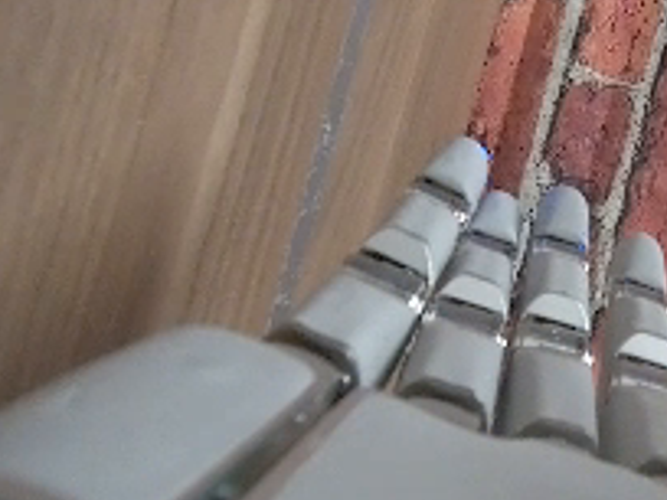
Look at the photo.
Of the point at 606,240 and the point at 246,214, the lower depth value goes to the point at 246,214.
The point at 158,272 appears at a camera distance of 24.3 centimetres.
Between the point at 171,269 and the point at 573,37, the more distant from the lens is the point at 573,37.
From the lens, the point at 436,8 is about 41.5 centimetres away.
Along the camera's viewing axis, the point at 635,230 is 51.6 centimetres out.
